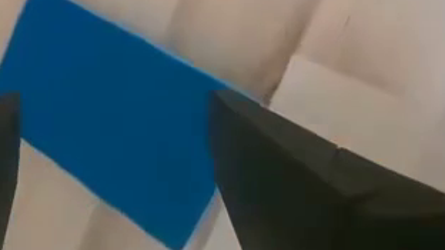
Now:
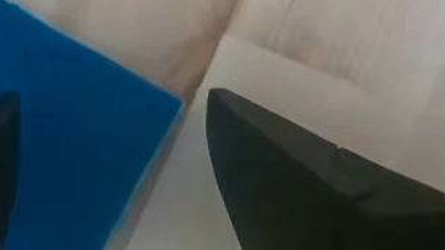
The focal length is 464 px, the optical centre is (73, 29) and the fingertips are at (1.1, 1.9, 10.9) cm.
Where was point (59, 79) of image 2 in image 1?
[172, 88]
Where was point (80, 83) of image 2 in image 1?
[188, 91]
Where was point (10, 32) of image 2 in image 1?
[135, 55]
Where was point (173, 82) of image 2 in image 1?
[256, 89]
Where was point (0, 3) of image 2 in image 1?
[125, 35]
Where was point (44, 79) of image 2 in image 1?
[161, 88]
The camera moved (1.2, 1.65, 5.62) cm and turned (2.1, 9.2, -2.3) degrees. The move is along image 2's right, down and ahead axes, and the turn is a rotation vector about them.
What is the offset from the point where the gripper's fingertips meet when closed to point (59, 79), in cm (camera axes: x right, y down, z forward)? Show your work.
Match in image 1: (172, 88)
Lens distortion: small
Without the rotation = (172, 88) rotated by (-2.1, -9.2, 2.3) degrees = (94, 106)
Disparity in x = 94 − 59 = 35 px
Pixels from centre = 94 − 73 = 21 px
Depth = (focal length × move right − pixels from centre × move ahead) / disparity = (464 × 1.2 − 21 × 5.62) / 35 = (556.8 − 118.02) / 35 = 438.78 / 35 = 12.5 cm
Right of the camera = (x − centre x) × depth / focal length = (59 − 73) × 12.5 / 464 = -0.4 cm
Down from the camera = (y − centre y) × depth / focal length = (79 − 29) × 12.5 / 464 = 1.3 cm
From the fingertips = (right, down, depth) − fingertips = (-0.4, 1.3, 12.5) − (1.1, 1.9, 10.9) = (-1.5, -0.6, 1.6) cm
Between the fingers? no
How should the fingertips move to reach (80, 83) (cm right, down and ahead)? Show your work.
Match in image 1: (188, 91)
Lens distortion: small
Without the rotation = (188, 91) rotated by (-2.1, -9.2, 2.3) degrees = (109, 110)
Disparity in x = 109 − 80 = 29 px
Pixels from centre = 109 − 73 = 36 px
Depth = (focal length × move right − pixels from centre × move ahead) / disparity = (464 × 1.2 − 36 × 5.62) / 29 = (556.8 − 202.32) / 29 = 354.48 / 29 = 12.2 cm
Right of the camera = (x − centre x) × depth / focal length = (80 − 73) × 12.2 / 464 = 0.2 cm
Down from the camera = (y − centre y) × depth / focal length = (83 − 29) × 12.2 / 464 = 1.4 cm
From the fingertips = (right, down, depth) − fingertips = (0.2, 1.4, 12.2) − (1.1, 1.9, 10.9) = (-0.9, -0.5, 1.3) cm
Between the fingers? maybe
